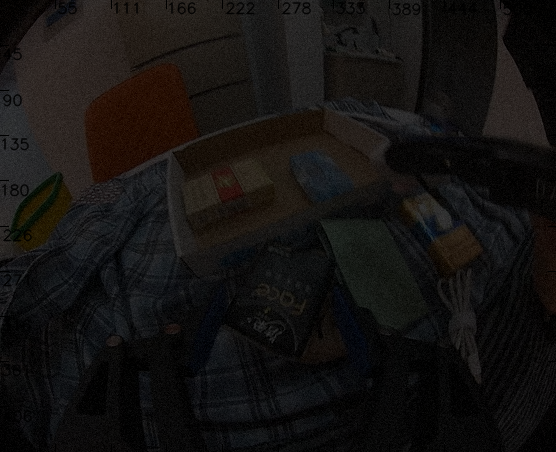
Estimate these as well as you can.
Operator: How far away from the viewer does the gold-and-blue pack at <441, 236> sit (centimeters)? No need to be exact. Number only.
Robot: 15
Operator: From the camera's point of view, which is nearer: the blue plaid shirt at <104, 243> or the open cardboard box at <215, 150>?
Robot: blue plaid shirt
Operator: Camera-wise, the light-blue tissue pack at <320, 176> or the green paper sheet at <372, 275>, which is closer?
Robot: green paper sheet
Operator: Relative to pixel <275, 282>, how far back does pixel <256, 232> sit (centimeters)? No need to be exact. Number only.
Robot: 3
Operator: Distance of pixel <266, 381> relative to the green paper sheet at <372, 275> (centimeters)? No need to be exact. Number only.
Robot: 10
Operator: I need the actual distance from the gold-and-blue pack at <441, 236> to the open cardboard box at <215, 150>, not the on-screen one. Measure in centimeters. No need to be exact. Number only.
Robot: 28
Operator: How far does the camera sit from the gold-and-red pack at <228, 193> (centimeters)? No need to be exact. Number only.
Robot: 20
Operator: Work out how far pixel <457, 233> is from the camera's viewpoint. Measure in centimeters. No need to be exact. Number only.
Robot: 14
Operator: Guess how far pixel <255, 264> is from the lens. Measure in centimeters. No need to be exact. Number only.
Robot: 12
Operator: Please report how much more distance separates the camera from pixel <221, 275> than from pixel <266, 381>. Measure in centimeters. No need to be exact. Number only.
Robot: 4
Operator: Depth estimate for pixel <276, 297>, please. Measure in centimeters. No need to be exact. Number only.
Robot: 11
